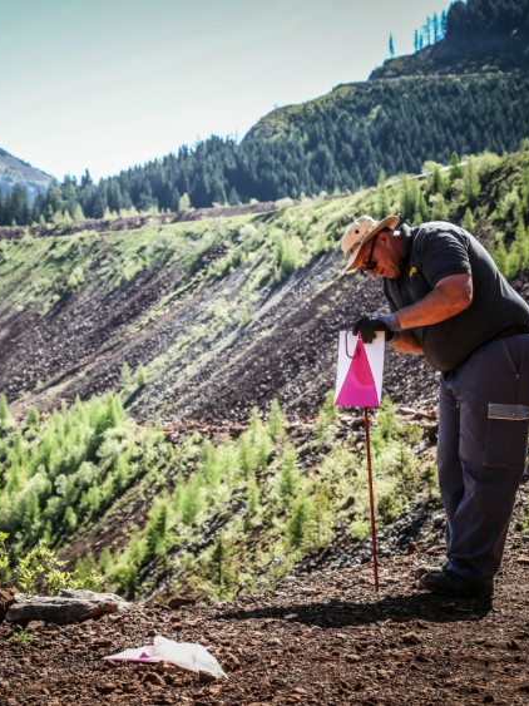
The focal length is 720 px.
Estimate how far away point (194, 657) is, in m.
3.463
